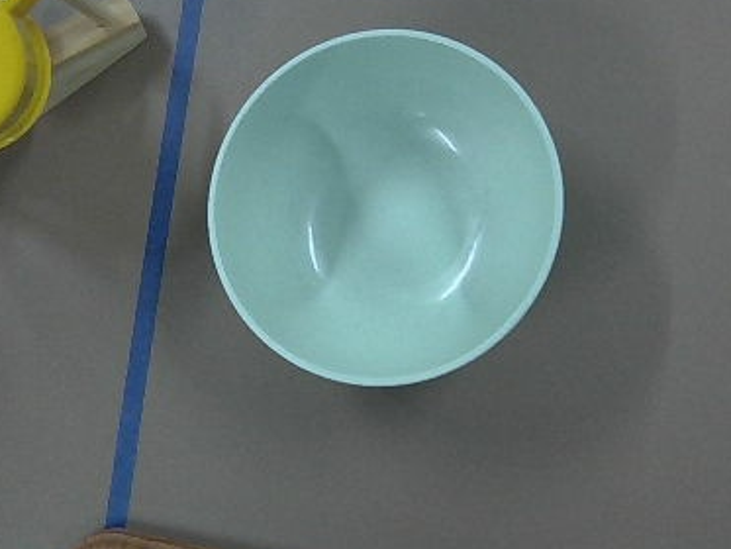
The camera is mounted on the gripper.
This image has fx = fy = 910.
Give the depth of the spot at 12,124 relative to the camera.
[A] 36.8 centimeters
[B] 22.8 centimeters
[A]
Estimate, in the real 3D scene, the distance from the spot at 649,238 to the spot at 12,124.
[A] 124.8 centimeters
[B] 12.1 centimeters
[C] 26.3 centimeters
[D] 57.3 centimeters
[C]
the camera and the spot at 351,448 more than 20 centimeters apart?
[A] Yes
[B] No
[A]
Find the distance between the spot at 77,357 and the camera.
[A] 41.7 centimeters
[B] 22.9 centimeters
[C] 75.8 centimeters
[D] 12.6 centimeters
[A]
camera to the spot at 649,238 distance pls
[A] 70.2 centimeters
[B] 132.8 centimeters
[C] 251.4 centimeters
[D] 37.1 centimeters
[D]
